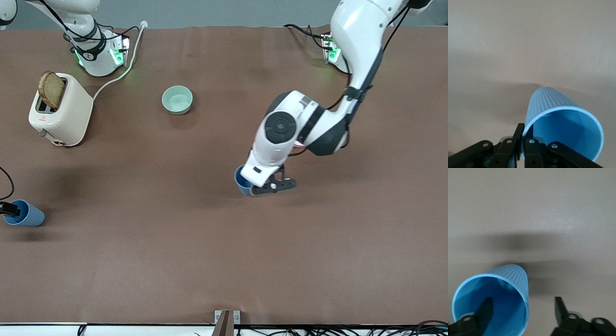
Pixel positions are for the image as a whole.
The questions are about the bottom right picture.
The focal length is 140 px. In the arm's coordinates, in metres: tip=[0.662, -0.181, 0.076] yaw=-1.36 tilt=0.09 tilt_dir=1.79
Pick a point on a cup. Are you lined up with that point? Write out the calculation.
Cup: pixel (495, 295)
Going straight down, the gripper lands at: (529, 281)
Offset right in the picture ≈ -0.056 m
Offset up in the picture ≈ -0.018 m
Picture right, in the arm's axes = (cos(yaw), sin(yaw)) = (cos(-1.36), sin(-1.36)) = (0.209, -0.978)
Picture up, in the arm's axes = (-sin(yaw), cos(yaw)) = (0.978, 0.209)
Move = offset right * picture right + offset up * picture up = -0.056 * (0.209, -0.978) + (-0.018) * (0.978, 0.209) = (-0.029, 0.051) m
New position = tip + move = (0.662, -0.181) + (-0.029, 0.051) = (0.633, -0.130) m
Length of the move = sqrt((-0.029)^2 + 0.051^2) = 0.059 m
Lined up (within 0.02 m)? 0.059 >= 0.02, so no
